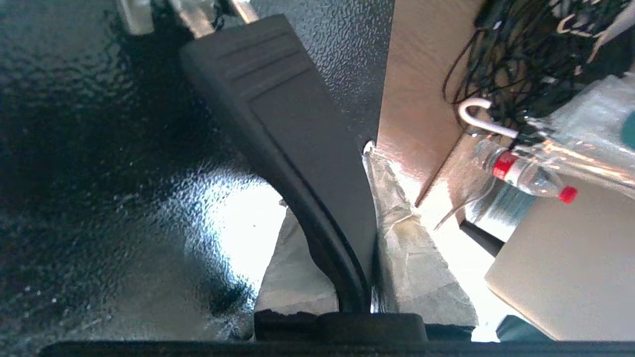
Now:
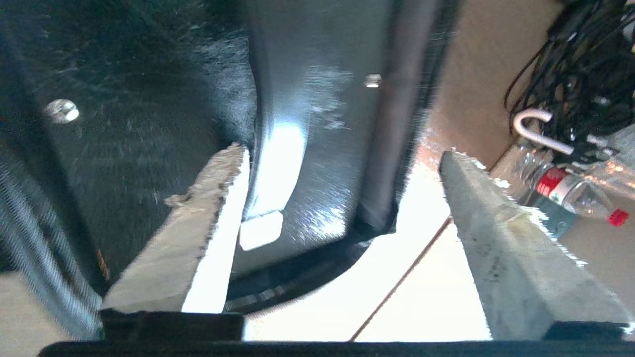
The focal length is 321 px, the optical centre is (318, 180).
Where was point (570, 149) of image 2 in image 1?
[515, 133]
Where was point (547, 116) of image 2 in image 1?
[487, 103]
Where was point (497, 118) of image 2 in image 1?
[439, 110]
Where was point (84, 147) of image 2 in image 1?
out of view
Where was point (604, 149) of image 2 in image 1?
[540, 131]
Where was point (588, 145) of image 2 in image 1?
[530, 127]
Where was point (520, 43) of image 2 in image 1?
[445, 37]
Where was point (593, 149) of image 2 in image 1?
[534, 131]
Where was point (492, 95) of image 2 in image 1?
[428, 89]
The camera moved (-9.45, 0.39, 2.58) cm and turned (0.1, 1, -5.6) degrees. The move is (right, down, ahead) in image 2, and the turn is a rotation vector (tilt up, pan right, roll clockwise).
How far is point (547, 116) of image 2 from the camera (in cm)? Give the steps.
Same point in image 1: (487, 103)
Lens distortion: small
Corrected for the turn = (487, 103) rotated by (-0.1, -1, 5.6) degrees = (486, 121)
Shift in x = 486 - 547 = -61 px
Pixels from centre = 486 - 318 = 168 px
Depth = (focal length · move right - pixels from centre · move ahead) / shift = (321 · (-9.45) - 168 · 2.58) / (-61) = (-3033.45 - 433.44) / (-61) = -3466.89 / (-61) = 56.8 cm
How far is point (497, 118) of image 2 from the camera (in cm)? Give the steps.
Same point in image 1: (439, 110)
Lens distortion: small
Corrected for the turn = (439, 110) rotated by (-0.1, -1, 5.6) degrees = (439, 123)
Shift in x = 439 - 497 = -58 px
Pixels from centre = 439 - 318 = 121 px
Depth = (focal length · move right - pixels from centre · move ahead) / shift = (321 · (-9.45) - 121 · 2.58) / (-58) = (-3033.45 - 312.18) / (-58) = -3345.63 / (-58) = 57.7 cm
